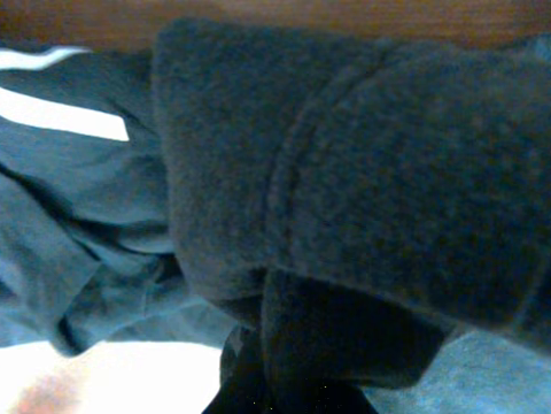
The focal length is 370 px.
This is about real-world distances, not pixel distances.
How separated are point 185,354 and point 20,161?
162mm

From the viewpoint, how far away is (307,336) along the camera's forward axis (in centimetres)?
7.4

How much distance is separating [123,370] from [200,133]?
0.267 meters

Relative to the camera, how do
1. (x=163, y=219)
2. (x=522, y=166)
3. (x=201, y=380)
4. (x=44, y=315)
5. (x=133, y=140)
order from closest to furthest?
(x=522, y=166) < (x=133, y=140) < (x=163, y=219) < (x=44, y=315) < (x=201, y=380)

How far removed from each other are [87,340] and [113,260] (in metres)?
0.067

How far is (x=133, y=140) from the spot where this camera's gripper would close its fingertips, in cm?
11.3

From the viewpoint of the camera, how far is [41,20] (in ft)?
0.559

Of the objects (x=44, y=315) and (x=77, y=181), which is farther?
(x=44, y=315)

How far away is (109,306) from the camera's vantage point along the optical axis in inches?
8.52

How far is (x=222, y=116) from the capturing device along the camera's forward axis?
8.8 centimetres

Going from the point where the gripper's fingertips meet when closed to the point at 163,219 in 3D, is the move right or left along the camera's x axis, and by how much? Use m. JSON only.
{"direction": "left", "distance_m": 0.059}

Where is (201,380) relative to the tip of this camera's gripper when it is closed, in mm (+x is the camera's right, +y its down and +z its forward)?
(-58, 93, 182)

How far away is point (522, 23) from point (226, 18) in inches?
4.41

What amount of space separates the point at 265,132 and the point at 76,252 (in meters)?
0.170

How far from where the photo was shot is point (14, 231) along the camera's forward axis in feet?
0.682

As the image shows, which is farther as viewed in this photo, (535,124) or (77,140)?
(77,140)

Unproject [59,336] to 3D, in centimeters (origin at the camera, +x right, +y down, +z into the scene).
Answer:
(-12.7, 7.6, 22.3)

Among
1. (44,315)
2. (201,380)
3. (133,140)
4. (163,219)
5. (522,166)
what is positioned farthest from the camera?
(201,380)

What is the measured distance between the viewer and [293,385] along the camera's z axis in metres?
0.062

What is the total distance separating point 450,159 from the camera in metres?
0.067

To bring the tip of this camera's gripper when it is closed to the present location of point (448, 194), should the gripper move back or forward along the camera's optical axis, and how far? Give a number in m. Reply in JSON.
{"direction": "back", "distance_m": 0.028}

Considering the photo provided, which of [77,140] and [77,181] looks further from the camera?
[77,181]

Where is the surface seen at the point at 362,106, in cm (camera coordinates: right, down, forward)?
(1.7, -2.0, 7.4)

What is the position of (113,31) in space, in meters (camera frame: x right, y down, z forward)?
(-0.071, -0.077, 0.165)

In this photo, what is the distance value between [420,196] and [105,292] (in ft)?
0.655

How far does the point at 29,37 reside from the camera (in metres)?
0.176

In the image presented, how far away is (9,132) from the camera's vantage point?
17.5 cm
